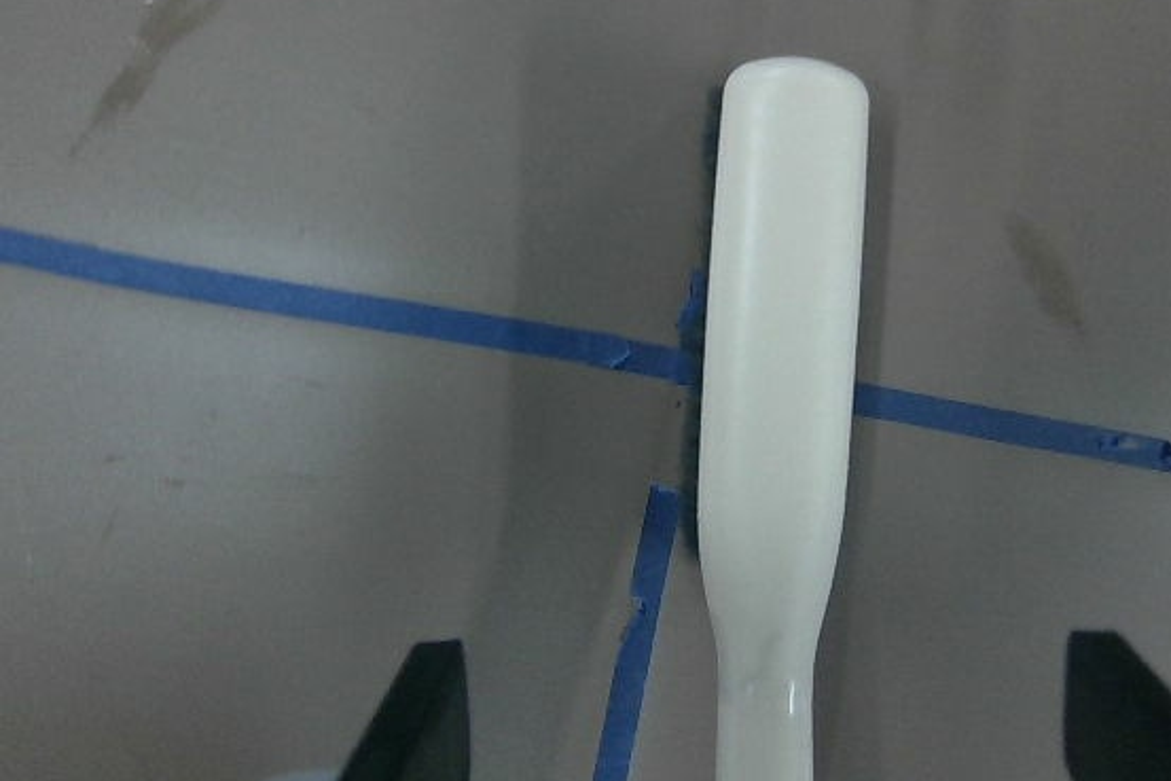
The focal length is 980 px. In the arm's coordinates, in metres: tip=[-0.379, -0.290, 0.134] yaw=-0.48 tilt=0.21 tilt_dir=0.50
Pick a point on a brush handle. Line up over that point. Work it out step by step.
Brush handle: pixel (778, 375)
Where the gripper would land: (677, 530)
Offset right in the picture: about 0.020 m
Offset up in the picture: about 0.046 m
Picture right, in the arm's axes = (cos(yaw), sin(yaw)) = (cos(-0.48), sin(-0.48)) = (0.887, -0.462)
Picture up, in the arm's axes = (-sin(yaw), cos(yaw)) = (0.462, 0.887)
Move = offset right * picture right + offset up * picture up = 0.020 * (0.887, -0.462) + 0.046 * (0.462, 0.887) = (0.039, 0.032) m
Target = tip + move = (-0.379, -0.290) + (0.039, 0.032) = (-0.340, -0.258) m
Length of the move = sqrt(0.039^2 + 0.032^2) = 0.050 m
Lined up before the move (within 0.02 m)? 0.050 >= 0.02, so no
